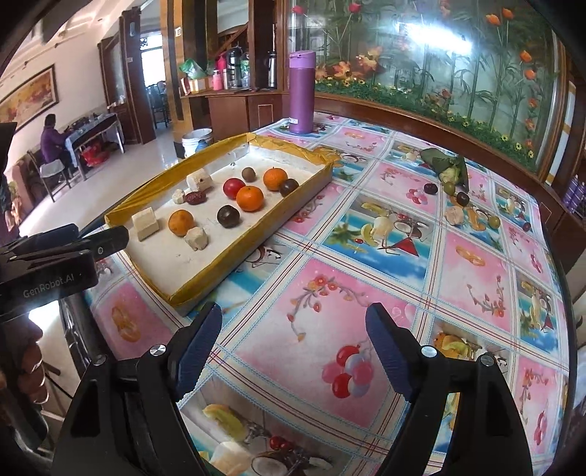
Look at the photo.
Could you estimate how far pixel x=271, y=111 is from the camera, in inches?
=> Approximately 54.2 inches.
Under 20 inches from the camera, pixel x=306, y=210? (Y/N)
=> Y
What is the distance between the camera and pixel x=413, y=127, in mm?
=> I'd estimate 1005 millimeters.
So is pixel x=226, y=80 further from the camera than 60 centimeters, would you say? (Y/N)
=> Y
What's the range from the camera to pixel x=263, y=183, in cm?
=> I'd estimate 33.7 centimeters.
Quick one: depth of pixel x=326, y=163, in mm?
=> Close to 325 millimeters.
